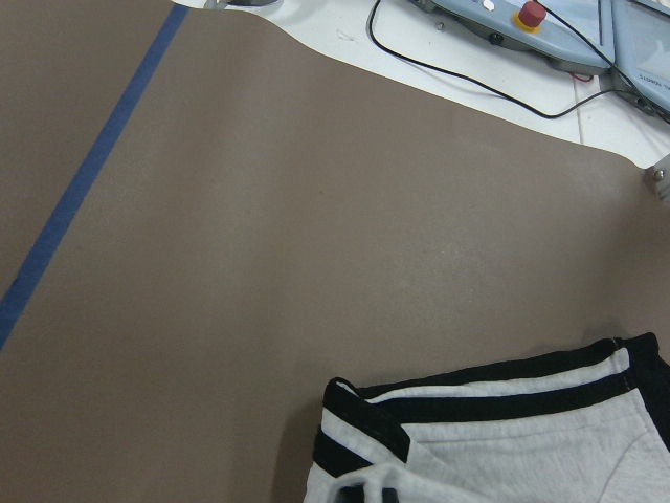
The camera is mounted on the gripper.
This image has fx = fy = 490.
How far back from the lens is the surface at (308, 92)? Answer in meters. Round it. 0.32 meters
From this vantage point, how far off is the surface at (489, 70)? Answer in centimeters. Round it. 57 centimeters
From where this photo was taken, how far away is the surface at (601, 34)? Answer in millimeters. 614 millimeters
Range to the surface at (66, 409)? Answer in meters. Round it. 0.20 meters
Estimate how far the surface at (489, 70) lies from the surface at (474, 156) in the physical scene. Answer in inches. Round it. 11 inches
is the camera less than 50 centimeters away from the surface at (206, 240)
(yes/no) Yes
